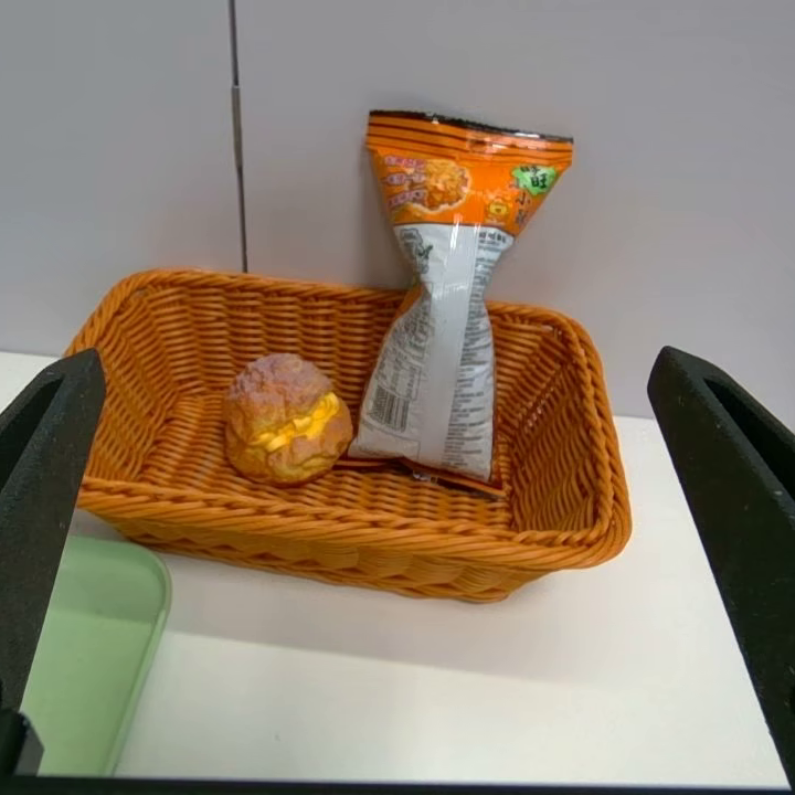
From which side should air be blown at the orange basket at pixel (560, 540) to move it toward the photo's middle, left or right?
Right.
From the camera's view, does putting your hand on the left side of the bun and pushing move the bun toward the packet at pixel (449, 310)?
Yes.
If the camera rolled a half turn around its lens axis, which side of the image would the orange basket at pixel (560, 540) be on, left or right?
Left.
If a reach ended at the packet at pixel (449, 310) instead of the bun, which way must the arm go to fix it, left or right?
Left.
